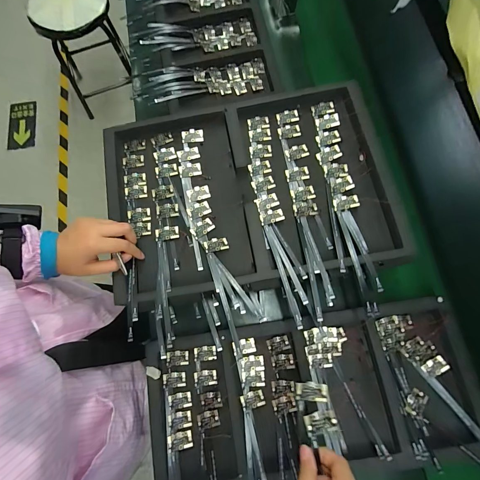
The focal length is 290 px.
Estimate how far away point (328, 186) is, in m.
0.434
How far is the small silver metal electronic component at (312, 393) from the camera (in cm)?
35.9
